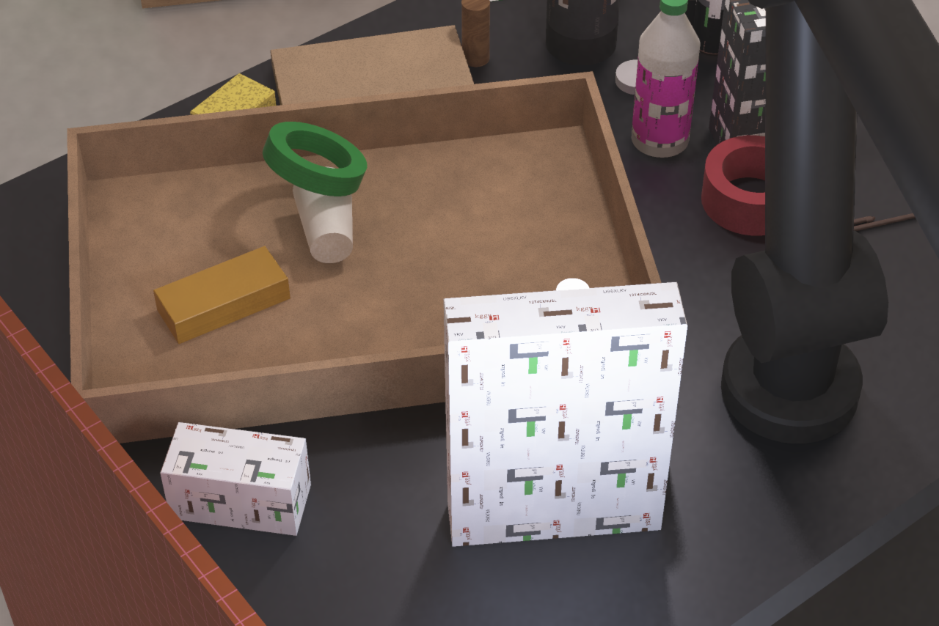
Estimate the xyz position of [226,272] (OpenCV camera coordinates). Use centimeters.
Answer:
(-25.9, -4.3, 189.8)

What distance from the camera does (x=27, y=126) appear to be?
3.379 metres

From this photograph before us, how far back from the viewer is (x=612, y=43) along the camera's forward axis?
2.182 metres

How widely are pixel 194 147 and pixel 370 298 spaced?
29.4cm

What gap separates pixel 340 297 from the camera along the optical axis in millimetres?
1917

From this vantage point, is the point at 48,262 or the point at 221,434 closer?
the point at 221,434

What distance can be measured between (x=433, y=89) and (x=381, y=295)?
0.270m

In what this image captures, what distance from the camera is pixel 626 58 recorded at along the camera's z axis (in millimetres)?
2192

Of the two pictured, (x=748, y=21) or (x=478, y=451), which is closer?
(x=478, y=451)

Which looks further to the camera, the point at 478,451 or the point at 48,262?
the point at 48,262

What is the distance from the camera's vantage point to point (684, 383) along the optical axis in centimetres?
183.7

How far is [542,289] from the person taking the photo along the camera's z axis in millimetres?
1924

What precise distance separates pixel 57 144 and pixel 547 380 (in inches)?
79.97

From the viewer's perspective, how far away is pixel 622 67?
7.089 ft

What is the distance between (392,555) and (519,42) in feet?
2.563

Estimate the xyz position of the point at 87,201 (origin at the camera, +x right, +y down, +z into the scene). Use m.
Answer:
(-0.432, -0.126, 2.018)

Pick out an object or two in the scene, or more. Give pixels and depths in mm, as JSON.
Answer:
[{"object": "box", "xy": [237, 478], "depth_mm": 1664}, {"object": "block", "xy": [221, 294], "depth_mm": 1876}]

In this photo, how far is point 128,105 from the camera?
134.55 inches
